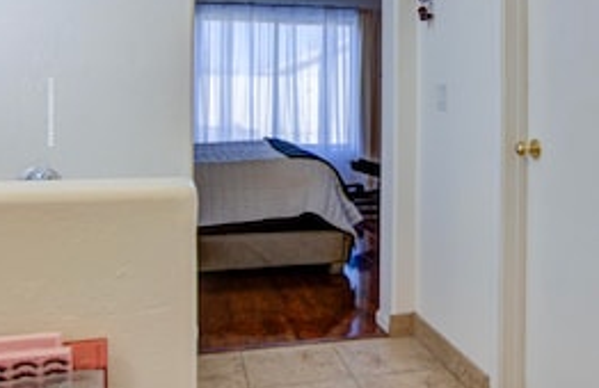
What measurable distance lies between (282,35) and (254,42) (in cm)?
32

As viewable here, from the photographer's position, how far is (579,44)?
1.68 meters

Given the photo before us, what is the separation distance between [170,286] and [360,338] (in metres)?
2.01

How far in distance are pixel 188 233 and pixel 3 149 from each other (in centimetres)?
187

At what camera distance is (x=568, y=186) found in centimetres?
180

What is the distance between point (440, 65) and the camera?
2.52 metres

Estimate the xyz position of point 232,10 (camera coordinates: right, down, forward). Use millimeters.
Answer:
(-721, -2054, 6873)

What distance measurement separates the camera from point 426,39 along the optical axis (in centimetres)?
267

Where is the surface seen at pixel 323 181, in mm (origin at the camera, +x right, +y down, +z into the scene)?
(175, -99, 4121)

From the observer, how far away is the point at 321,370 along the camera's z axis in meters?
2.61

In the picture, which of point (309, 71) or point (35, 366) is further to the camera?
point (309, 71)

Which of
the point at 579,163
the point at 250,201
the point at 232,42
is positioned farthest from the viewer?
the point at 232,42

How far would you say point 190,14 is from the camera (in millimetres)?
2632

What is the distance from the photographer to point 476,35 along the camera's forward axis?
2.17 meters

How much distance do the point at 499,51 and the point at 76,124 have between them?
5.53 ft

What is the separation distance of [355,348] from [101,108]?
4.82ft

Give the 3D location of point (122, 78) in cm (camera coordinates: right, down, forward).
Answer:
(-71, -48, 263)

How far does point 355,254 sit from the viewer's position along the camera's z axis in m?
4.78

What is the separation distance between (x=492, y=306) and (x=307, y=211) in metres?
2.05

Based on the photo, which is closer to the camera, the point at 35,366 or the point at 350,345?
the point at 35,366

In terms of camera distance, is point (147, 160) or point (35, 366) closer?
point (35, 366)

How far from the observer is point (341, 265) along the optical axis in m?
4.29

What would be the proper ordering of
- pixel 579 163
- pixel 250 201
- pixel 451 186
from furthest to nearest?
pixel 250 201
pixel 451 186
pixel 579 163
